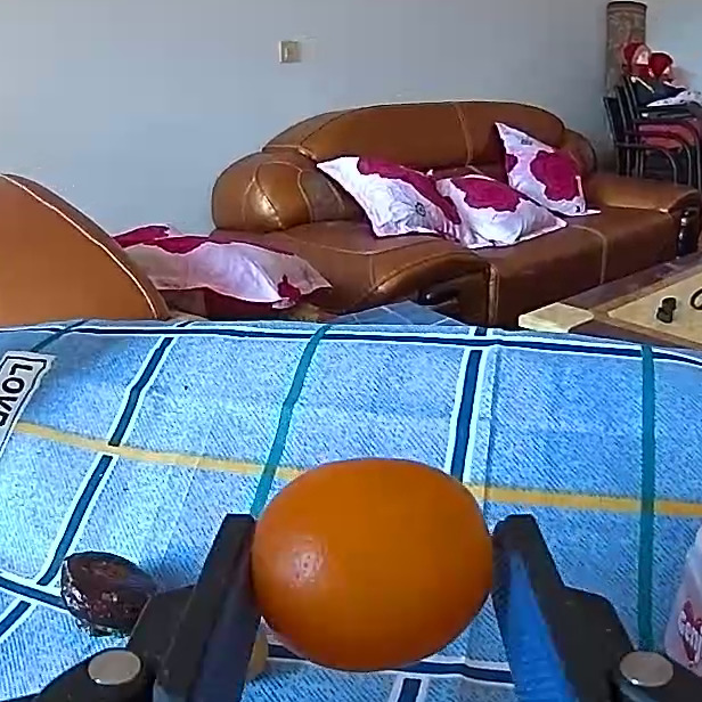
If a robot cleared objects in order of distance from the camera, farthest first, would the dark fruit at (108, 593) be cleared before the orange at (367, 556)?
A. yes
B. no

A

The dark fruit at (108, 593) sits toward which compass direction, east or west, if this photo was taken with the camera level and looking south?
A. east
B. west

A

If the camera moved only as far as the dark fruit at (108, 593) is away, would it still fall short of the orange at (367, 556)?
A. yes
B. no

B

If the dark fruit at (108, 593) and the orange at (367, 556) are sorted by x with reverse=False, which ends up last, the dark fruit at (108, 593) or the orange at (367, 556)?
A. the dark fruit
B. the orange

B

